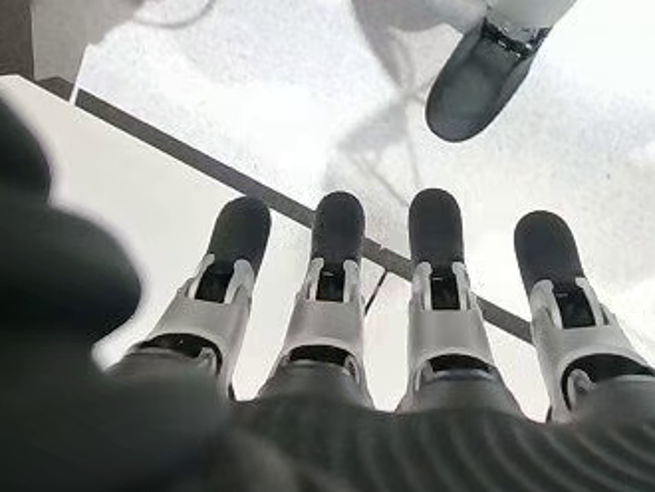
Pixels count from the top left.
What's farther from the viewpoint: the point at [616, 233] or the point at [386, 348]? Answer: The point at [616, 233]
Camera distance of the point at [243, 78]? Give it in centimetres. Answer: 55.9 cm
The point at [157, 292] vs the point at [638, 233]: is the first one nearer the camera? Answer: Yep
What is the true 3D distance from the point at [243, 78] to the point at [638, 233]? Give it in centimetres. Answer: 38.5 cm
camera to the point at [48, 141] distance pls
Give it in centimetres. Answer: 46.0 cm
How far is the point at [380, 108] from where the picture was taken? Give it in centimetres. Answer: 53.5 cm
